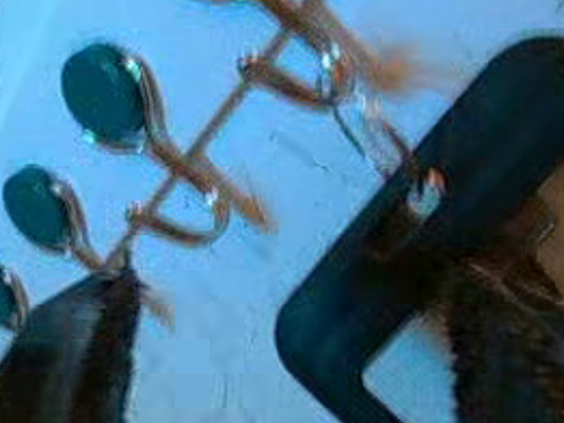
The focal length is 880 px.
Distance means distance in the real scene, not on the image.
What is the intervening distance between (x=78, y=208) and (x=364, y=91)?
3.04 inches

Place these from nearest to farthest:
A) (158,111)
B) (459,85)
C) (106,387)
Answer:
(106,387)
(459,85)
(158,111)

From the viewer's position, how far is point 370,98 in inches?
5.14

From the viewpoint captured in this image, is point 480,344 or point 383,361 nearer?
point 480,344

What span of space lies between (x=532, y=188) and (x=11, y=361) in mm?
70

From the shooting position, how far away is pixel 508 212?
0.398 ft

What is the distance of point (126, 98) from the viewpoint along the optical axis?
15.6 cm

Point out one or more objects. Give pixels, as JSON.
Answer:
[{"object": "silver key ring", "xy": [357, 104]}]

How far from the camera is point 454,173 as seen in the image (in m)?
0.123

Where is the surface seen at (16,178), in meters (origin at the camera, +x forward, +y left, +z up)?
(0.188, 0.058, 0.007)

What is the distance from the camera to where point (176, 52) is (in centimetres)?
14.9

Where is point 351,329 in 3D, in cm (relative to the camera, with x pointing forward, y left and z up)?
(14.2, -1.1, -1.9)

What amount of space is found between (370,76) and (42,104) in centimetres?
7.8

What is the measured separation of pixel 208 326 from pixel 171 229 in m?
0.020

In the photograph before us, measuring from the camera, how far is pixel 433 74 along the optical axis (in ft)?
0.408

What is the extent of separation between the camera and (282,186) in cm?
14.6

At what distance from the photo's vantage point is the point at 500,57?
117 millimetres
